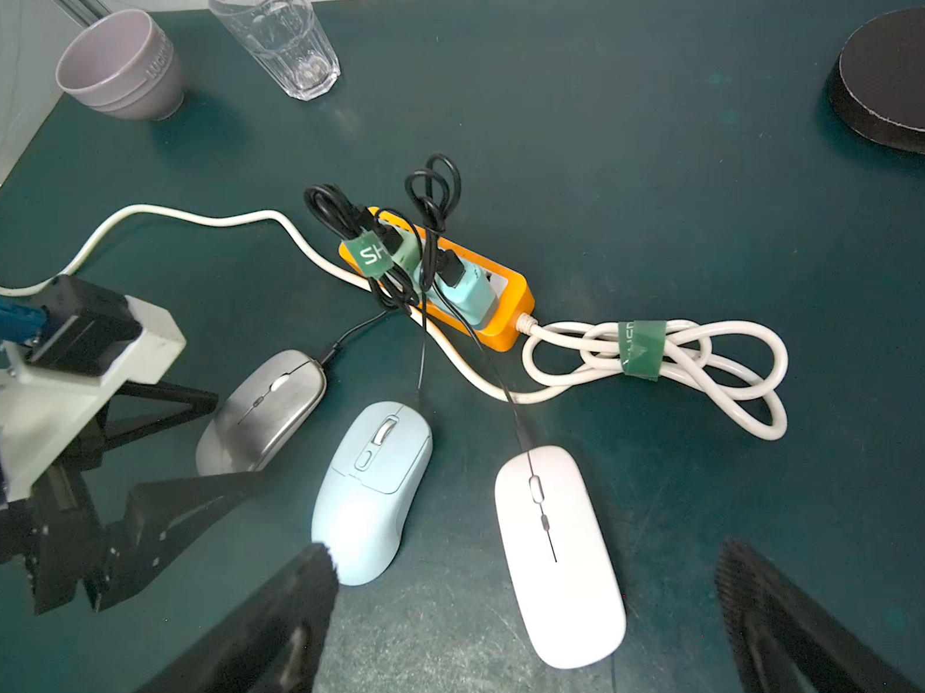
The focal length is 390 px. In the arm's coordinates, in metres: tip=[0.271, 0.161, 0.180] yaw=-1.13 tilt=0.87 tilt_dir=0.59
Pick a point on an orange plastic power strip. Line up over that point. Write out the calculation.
Orange plastic power strip: at (498, 334)
Spot straight below the gripper: (567, 539)
Error right in the picture ≈ -0.042 m
Error up in the picture ≈ 0.122 m
Picture right, in the arm's axes = (cos(yaw), sin(yaw)) = (cos(-1.13), sin(-1.13)) = (0.427, -0.904)
Picture up, in the arm's axes = (-sin(yaw), cos(yaw)) = (0.904, 0.427)
Move = error right · picture right + error up · picture up = -0.042 · (0.427, -0.904) + 0.122 · (0.904, 0.427) = (0.092, 0.090) m
Goal = tip + move = (0.271, 0.161) + (0.092, 0.090) = (0.363, 0.251) m
Distance to move = √(0.092² + 0.090²) = 0.129 m
Lined up before moving (within 0.02 m)? 0.129 ≥ 0.02, so no
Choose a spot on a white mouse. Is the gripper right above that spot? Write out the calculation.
White mouse: at (561, 568)
Spot straight below the gripper: (567, 539)
Error right in the picture ≈ -0.005 m
Error up in the picture ≈ -0.014 m
Picture right, in the arm's axes = (cos(yaw), sin(yaw)) = (cos(-1.13), sin(-1.13)) = (0.427, -0.904)
Picture up, in the arm's axes = (-sin(yaw), cos(yaw)) = (0.904, 0.427)
Move = error right · picture right + error up · picture up = -0.005 · (0.427, -0.904) + (-0.014) · (0.904, 0.427) = (-0.015, -0.001) m
Goal = tip + move = (0.271, 0.161) + (-0.015, -0.001) = (0.256, 0.160) m
Distance to move = √((-0.015)² + (-0.001)²) = 0.015 m
Lined up (within 0.02 m)? 0.015 < 0.02, so yes
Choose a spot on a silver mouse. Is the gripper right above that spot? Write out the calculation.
Silver mouse: at (256, 419)
Spot straight below the gripper: (567, 539)
Error right in the picture ≈ -0.233 m
Error up in the picture ≈ 0.075 m
Picture right, in the arm's axes = (cos(yaw), sin(yaw)) = (cos(-1.13), sin(-1.13)) = (0.427, -0.904)
Picture up, in the arm's axes = (-sin(yaw), cos(yaw)) = (0.904, 0.427)
Move = error right · picture right + error up · picture up = -0.233 · (0.427, -0.904) + 0.075 · (0.904, 0.427) = (-0.032, 0.243) m
Goal = tip + move = (0.271, 0.161) + (-0.032, 0.243) = (0.239, 0.404) m
Distance to move = √((-0.032)² + 0.243²) = 0.245 m
Lined up (within 0.02 m)? 0.245 ≥ 0.02, so no
